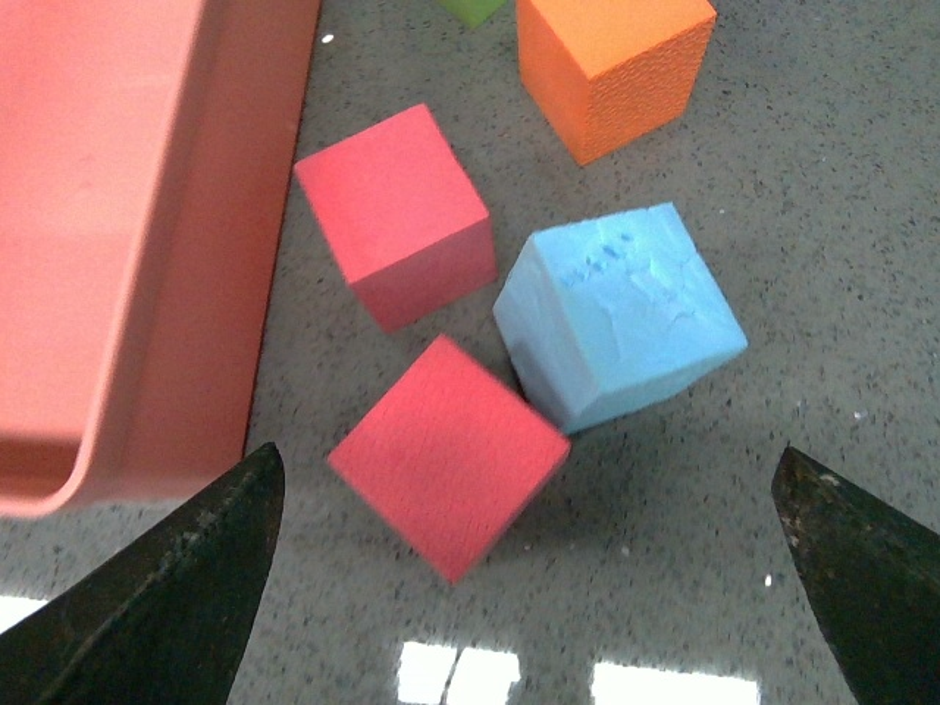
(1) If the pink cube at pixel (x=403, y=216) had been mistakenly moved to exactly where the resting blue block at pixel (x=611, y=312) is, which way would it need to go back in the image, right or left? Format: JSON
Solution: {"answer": "left"}
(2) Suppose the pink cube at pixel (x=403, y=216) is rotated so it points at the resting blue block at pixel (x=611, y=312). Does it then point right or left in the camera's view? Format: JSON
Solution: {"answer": "right"}
